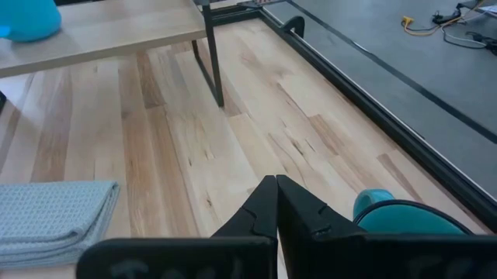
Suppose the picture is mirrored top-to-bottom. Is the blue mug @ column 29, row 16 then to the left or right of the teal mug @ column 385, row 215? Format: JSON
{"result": "left"}
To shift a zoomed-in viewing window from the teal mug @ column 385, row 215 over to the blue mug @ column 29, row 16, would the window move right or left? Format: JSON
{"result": "left"}
